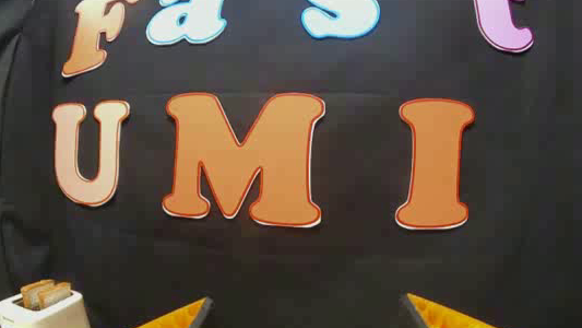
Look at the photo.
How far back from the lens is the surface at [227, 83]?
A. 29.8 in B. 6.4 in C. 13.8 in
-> A
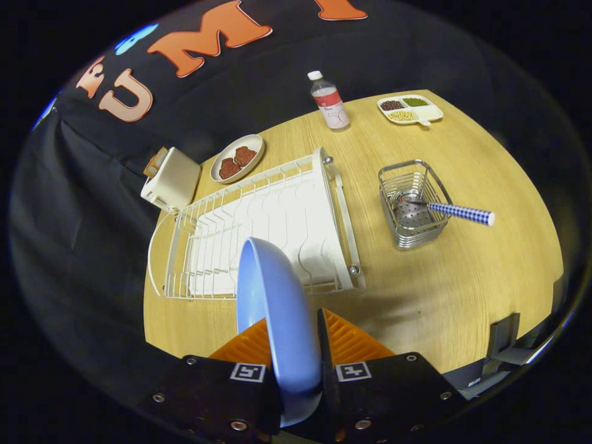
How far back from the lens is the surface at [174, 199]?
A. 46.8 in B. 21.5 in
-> B
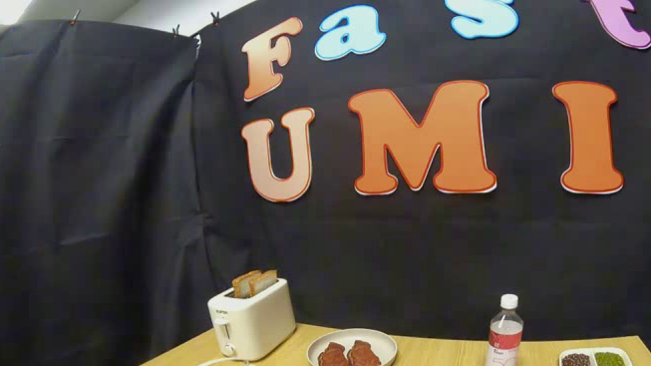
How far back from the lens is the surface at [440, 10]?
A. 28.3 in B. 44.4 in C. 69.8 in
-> A
